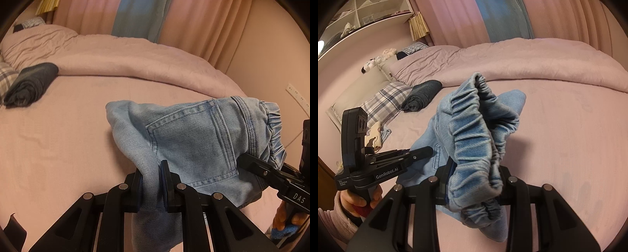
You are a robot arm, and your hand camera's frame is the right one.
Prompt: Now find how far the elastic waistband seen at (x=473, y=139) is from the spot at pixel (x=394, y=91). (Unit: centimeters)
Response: Approx. 83.8 centimeters.

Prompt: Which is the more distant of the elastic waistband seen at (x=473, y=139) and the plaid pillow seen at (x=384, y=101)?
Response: The plaid pillow.

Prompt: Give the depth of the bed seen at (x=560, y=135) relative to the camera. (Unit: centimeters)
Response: Approx. 21.5 centimeters.

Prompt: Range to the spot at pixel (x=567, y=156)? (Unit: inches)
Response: Approx. 7.0 inches.

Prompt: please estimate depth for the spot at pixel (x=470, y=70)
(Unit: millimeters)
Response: Approx. 533 millimeters.

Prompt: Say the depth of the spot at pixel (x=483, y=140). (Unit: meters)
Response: Approx. 0.079 meters.

